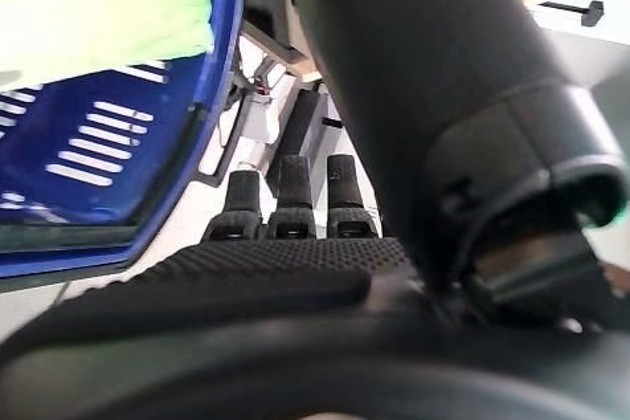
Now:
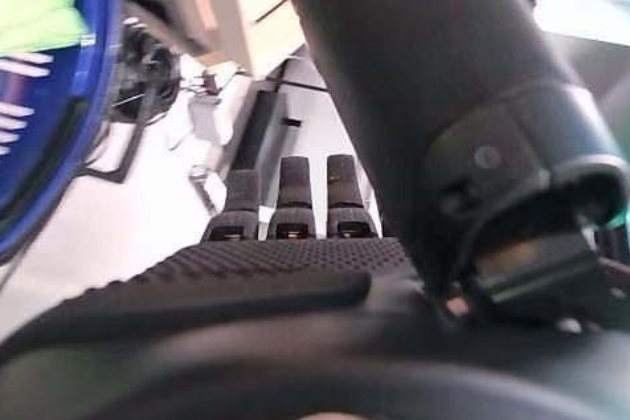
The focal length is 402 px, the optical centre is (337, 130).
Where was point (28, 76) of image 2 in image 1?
[158, 83]
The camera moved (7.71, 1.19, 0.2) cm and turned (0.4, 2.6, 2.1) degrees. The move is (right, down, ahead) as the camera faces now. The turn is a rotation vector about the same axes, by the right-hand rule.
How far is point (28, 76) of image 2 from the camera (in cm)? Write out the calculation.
In image 1: (158, 83)
Lens distortion: small
With the camera's turn undone = (158, 83) rotated by (-0.4, -2.6, -2.1) degrees = (134, 92)
Shift in x = 134 - 28 = 106 px
Pixels from centre = 134 - 337 = -203 px
Depth = (focal length * move right - pixels from centre * move ahead) / shift = (402 * 7.71 - (-203) * 0.2) / 106 = (3099.42 - (-40.6)) / 106 = 3140.02 / 106 = 29.6 cm
